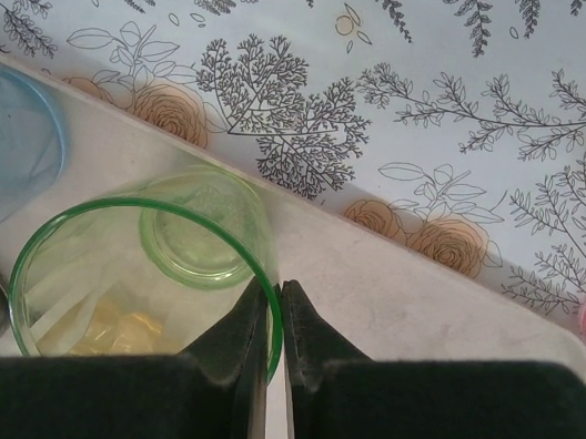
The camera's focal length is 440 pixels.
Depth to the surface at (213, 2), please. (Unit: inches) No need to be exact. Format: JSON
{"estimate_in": 7}
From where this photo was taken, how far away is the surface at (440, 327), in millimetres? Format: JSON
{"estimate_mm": 228}
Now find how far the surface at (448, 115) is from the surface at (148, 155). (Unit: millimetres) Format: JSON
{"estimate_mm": 138}
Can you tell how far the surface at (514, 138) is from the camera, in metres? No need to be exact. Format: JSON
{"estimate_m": 0.19}
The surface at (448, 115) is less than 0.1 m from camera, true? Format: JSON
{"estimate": false}
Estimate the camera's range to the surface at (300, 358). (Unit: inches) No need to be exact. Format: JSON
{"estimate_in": 3}
